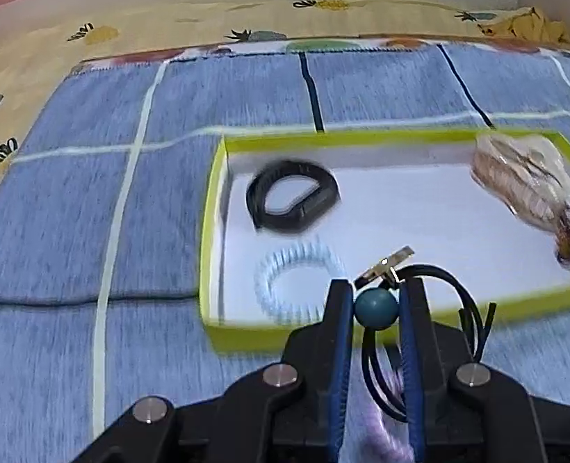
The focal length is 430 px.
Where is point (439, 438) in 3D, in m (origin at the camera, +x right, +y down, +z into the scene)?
(0.025, 0.038, 0.066)

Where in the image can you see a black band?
(293,194)

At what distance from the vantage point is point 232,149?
0.305m

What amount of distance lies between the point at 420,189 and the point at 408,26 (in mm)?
1042

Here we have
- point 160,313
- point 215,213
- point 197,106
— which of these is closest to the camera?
point 160,313

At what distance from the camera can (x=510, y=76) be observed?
418 millimetres

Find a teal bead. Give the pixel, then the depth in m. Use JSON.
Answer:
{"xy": [377, 309], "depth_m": 0.117}

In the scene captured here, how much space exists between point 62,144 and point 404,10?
1.214 metres

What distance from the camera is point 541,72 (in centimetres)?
42.5

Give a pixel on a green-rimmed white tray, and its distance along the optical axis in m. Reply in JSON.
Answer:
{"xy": [403, 196], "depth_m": 0.298}

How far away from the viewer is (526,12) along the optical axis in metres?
1.069

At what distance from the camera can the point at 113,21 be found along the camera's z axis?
120.4cm

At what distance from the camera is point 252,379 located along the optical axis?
0.082 meters

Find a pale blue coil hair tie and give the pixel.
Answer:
(298, 272)

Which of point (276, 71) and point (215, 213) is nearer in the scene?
point (215, 213)

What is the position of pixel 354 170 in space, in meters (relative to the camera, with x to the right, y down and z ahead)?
(0.052, -0.046, 0.316)

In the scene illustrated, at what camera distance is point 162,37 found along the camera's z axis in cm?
112.4

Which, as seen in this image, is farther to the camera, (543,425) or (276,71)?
(276,71)

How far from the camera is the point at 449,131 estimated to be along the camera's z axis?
0.990 feet

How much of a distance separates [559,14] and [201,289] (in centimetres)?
136.5

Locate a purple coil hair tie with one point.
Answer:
(384, 434)

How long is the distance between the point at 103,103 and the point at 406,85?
312 millimetres
